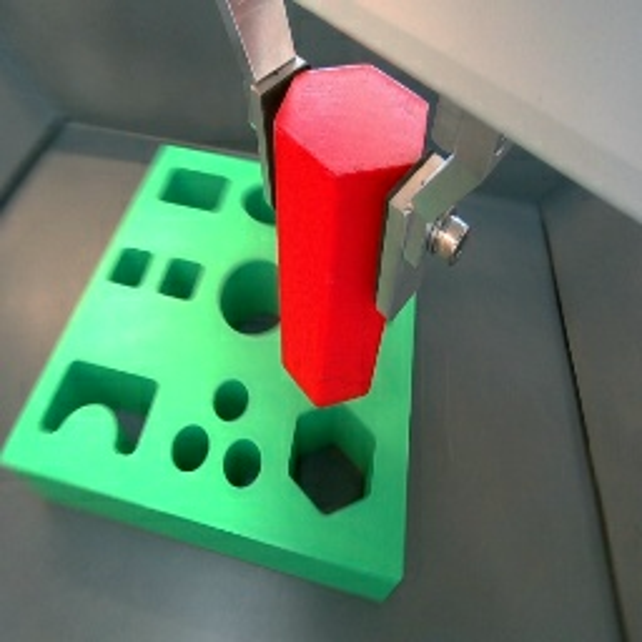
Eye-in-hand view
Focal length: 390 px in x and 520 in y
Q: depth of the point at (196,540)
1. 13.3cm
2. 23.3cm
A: 2. 23.3cm
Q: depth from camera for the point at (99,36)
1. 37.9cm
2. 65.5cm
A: 1. 37.9cm
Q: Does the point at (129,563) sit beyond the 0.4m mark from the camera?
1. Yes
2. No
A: 2. No
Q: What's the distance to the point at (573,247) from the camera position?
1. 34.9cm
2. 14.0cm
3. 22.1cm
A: 1. 34.9cm
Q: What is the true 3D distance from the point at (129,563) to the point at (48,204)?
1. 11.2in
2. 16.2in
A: 1. 11.2in
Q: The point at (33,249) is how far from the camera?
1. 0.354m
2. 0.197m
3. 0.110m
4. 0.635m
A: 1. 0.354m
